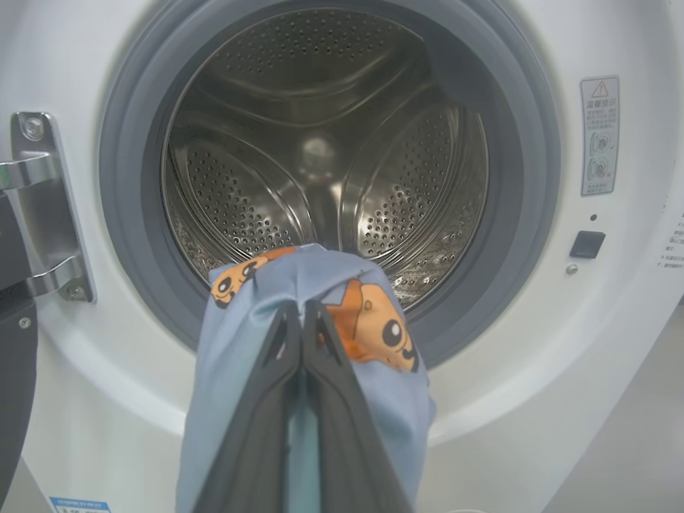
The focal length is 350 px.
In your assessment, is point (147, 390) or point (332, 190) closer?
point (147, 390)

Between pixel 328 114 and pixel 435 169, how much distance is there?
0.670 ft

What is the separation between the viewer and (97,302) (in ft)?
0.876

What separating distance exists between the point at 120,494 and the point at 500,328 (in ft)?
1.411

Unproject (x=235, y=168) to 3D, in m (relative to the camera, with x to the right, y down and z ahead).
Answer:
(-0.178, -0.146, 0.576)

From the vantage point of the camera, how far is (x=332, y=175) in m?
0.586

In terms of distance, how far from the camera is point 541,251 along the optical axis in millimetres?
290

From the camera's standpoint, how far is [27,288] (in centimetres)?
21.2

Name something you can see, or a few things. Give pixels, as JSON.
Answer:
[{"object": "cloth", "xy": [379, 399]}]

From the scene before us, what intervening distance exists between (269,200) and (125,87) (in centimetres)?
39.7

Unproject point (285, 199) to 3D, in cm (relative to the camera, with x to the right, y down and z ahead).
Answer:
(-9.8, -9.8, 60.3)

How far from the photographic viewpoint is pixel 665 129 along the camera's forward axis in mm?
245

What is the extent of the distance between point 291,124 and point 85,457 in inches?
19.72

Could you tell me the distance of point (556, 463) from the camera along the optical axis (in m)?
0.380

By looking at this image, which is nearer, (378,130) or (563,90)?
(563,90)

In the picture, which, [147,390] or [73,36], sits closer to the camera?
[73,36]

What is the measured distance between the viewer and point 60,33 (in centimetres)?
19.5

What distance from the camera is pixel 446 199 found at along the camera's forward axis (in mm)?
630
